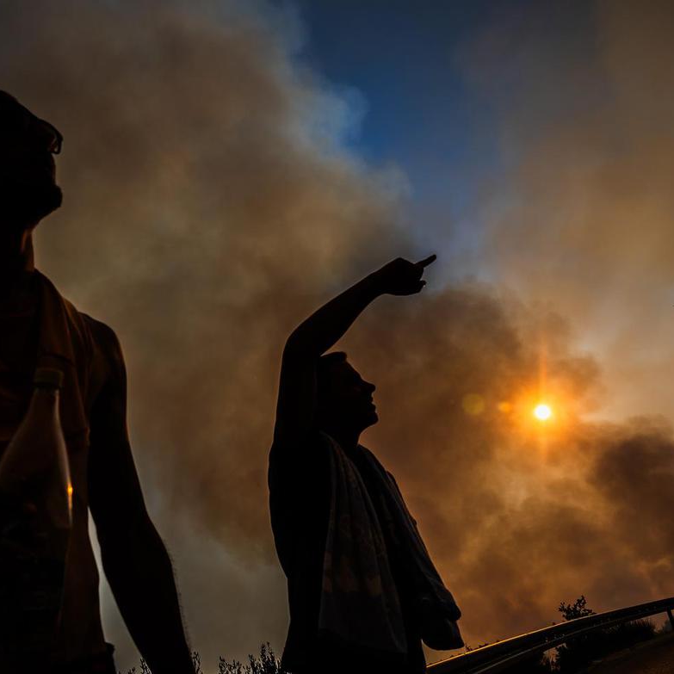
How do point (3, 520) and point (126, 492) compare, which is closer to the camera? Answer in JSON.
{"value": "point (3, 520)"}
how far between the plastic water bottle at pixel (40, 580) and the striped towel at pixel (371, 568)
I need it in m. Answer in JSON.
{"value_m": 1.06}
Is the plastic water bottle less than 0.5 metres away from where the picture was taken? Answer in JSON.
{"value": false}
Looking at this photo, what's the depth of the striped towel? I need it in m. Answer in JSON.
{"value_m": 1.73}
